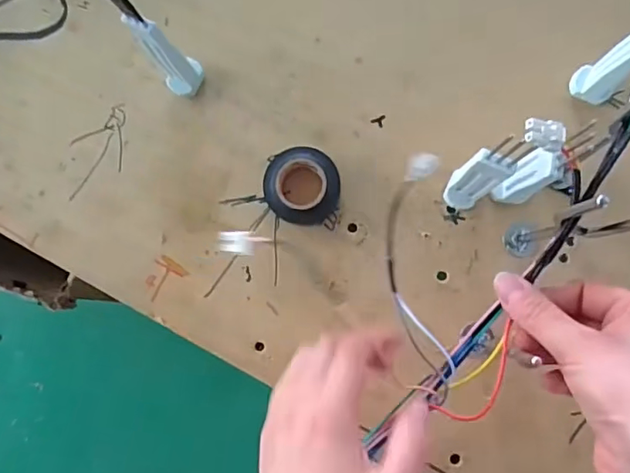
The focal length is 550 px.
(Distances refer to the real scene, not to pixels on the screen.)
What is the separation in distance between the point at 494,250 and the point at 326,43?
0.20 meters

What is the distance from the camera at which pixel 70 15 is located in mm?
440

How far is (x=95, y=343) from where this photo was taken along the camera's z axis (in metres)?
1.20

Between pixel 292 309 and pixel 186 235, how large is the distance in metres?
0.10

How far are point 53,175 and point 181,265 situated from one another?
127mm

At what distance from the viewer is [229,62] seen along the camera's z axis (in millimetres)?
430

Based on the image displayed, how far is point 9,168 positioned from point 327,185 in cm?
25.5

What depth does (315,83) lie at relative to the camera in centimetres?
42.2

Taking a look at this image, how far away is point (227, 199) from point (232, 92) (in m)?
0.08

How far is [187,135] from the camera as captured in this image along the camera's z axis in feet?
1.41

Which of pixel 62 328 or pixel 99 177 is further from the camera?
pixel 62 328

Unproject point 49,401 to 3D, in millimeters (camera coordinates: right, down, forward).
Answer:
(-574, 355, 1175)

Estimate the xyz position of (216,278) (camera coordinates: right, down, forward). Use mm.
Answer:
(-75, 32, 413)

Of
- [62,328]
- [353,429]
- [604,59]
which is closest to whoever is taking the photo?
[353,429]

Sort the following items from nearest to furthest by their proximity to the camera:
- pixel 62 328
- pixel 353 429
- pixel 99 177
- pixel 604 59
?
pixel 353 429 < pixel 604 59 < pixel 99 177 < pixel 62 328

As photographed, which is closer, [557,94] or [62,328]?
[557,94]

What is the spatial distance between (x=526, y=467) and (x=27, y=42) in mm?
499

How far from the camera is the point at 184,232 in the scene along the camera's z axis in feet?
1.37

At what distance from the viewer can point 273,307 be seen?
1.340ft

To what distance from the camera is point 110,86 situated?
0.43m

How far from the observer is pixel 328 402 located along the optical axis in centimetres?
29.0

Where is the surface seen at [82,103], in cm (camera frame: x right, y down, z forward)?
(-18.3, -10.5, 43.0)
